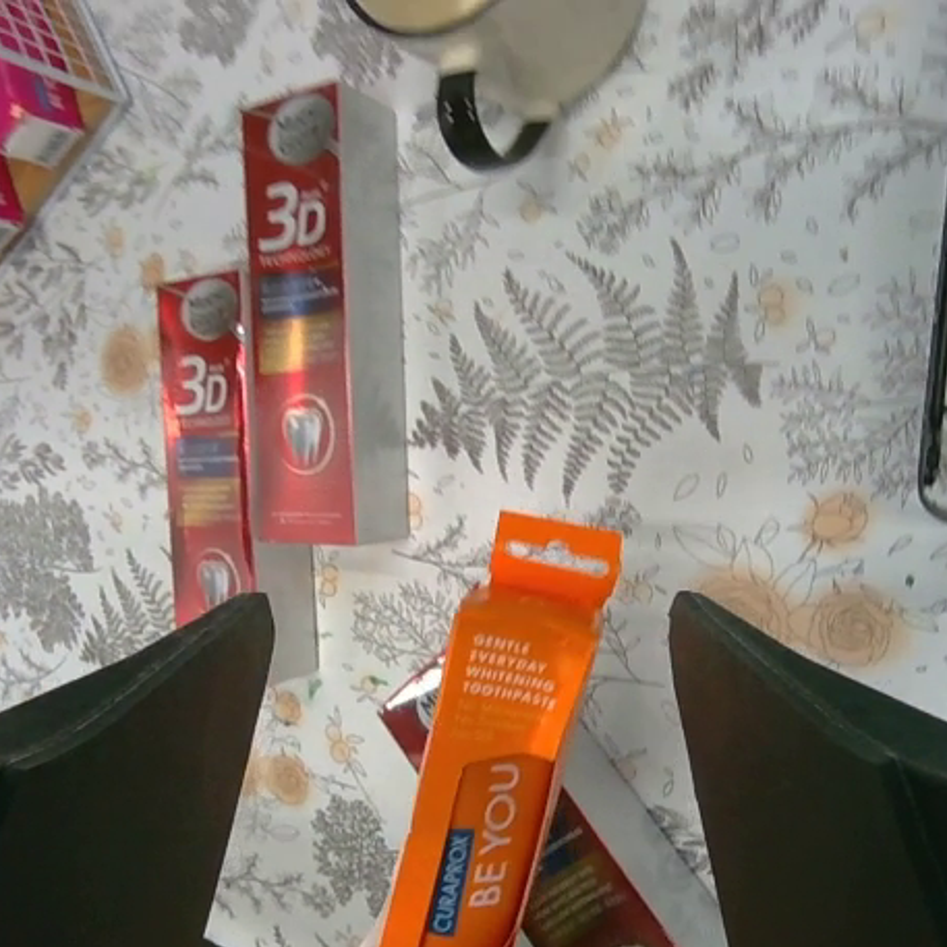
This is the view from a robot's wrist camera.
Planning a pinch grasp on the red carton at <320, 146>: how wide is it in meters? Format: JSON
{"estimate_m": 0.066}

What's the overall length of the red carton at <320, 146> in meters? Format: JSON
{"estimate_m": 0.192}

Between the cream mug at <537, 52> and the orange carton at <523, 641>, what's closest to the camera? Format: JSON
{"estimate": "orange carton"}

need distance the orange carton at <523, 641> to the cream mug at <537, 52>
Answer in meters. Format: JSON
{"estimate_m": 0.206}

